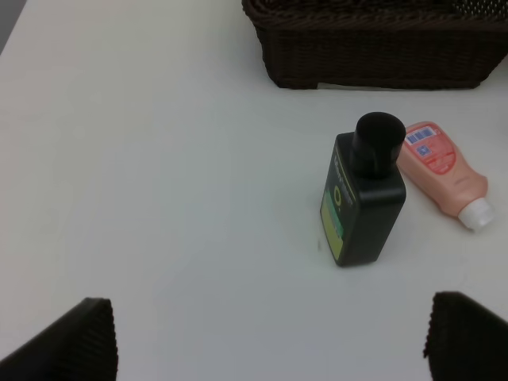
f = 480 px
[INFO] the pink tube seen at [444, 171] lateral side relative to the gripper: Right
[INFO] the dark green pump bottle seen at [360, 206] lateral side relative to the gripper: Right
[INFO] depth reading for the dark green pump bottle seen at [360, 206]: 33.1 centimetres
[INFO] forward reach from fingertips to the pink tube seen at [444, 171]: 30.1 centimetres
